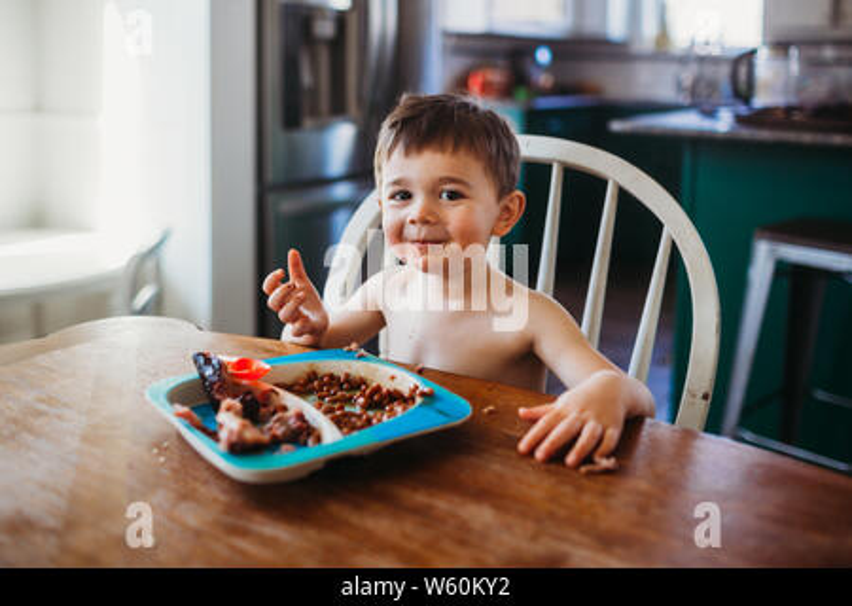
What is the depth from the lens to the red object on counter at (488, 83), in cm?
445.7
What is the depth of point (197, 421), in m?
0.741
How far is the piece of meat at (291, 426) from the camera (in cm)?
72.4
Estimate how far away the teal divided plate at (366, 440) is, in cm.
74.8
